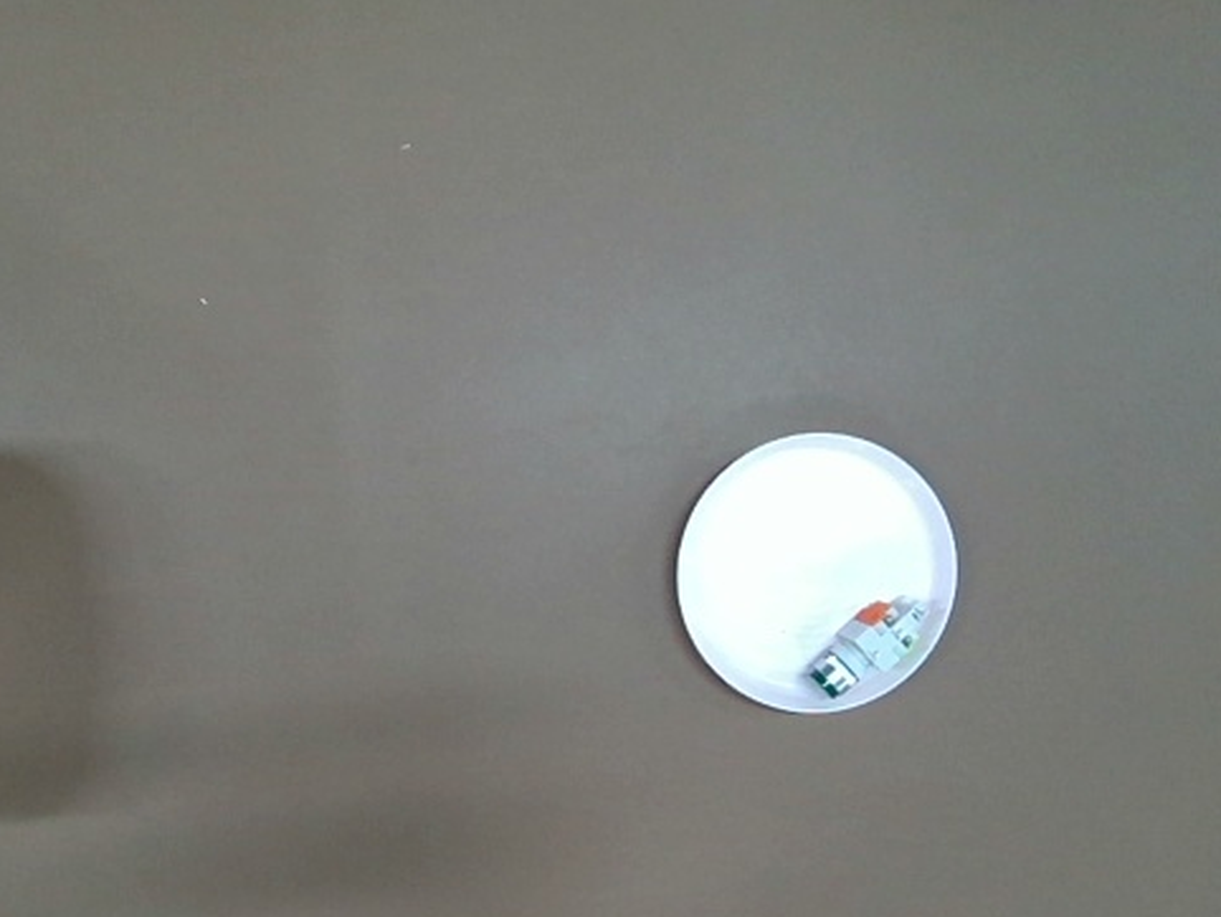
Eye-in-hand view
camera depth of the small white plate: 655 millimeters
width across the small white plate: 184 millimeters
